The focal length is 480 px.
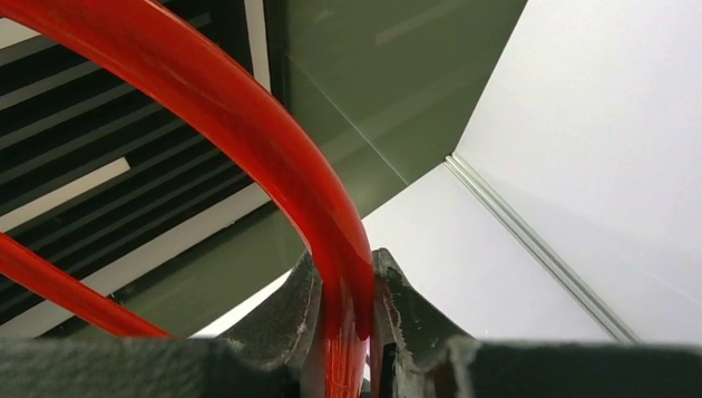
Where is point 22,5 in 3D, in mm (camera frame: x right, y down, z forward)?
(-54, -32, 79)

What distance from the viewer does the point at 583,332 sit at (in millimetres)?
976

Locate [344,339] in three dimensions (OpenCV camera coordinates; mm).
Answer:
(-2, 36, 125)

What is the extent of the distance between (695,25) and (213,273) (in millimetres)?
2666

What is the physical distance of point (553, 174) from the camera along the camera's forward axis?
0.92 meters

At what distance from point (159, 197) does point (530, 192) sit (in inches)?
72.36

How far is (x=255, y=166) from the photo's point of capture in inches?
3.71

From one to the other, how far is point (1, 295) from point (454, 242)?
2393 millimetres

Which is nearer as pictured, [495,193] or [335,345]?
[335,345]

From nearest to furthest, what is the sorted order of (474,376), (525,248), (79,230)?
(474,376) → (525,248) → (79,230)

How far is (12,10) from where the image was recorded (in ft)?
0.26

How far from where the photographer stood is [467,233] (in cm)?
107.2

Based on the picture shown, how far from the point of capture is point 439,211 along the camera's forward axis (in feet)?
3.60

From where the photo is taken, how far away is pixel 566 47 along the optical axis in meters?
0.75

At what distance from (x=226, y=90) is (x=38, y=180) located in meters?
2.21

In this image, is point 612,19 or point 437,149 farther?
point 437,149

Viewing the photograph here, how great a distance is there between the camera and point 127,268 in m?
2.65

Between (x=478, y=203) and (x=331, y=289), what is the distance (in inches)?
40.79

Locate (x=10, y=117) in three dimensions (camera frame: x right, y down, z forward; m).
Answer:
(-1.108, -0.265, 1.560)

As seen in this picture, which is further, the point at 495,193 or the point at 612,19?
the point at 495,193

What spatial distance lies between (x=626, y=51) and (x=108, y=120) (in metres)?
1.66

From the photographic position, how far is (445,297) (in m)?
1.00

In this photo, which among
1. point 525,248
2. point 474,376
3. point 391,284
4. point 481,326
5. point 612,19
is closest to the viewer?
point 474,376
